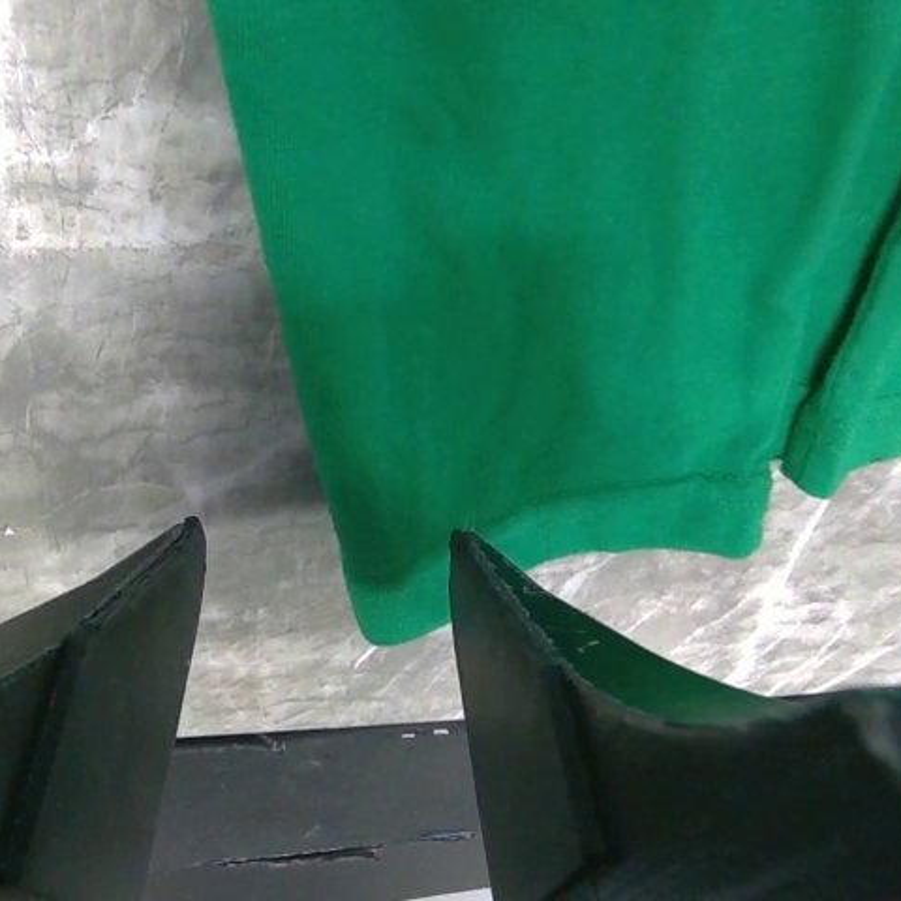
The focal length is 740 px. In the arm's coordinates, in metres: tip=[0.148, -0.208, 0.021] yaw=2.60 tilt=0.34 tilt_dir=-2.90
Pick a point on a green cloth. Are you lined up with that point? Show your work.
Green cloth: at (609, 254)
Spot straight below the gripper: (310, 494)
Offset right in the image ≈ 0.056 m
Offset up in the image ≈ 0.053 m
Image right, in the arm's axes = (cos(yaw), sin(yaw)) = (cos(2.60), sin(2.60)) = (-0.857, 0.516)
Image up, in the arm's axes = (-sin(yaw), cos(yaw)) = (-0.516, -0.857)
Move = offset right × image right + offset up × image up = 0.056 × (-0.857, 0.516) + 0.053 × (-0.516, -0.857) = (-0.075, -0.017) m
New position = tip + move = (0.148, -0.208) + (-0.075, -0.017) = (0.073, -0.225) m
Distance to move = √((-0.075)² + (-0.017)²) = 0.077 m
Lined up (within 0.02 m)? 0.077 ≥ 0.02, so no
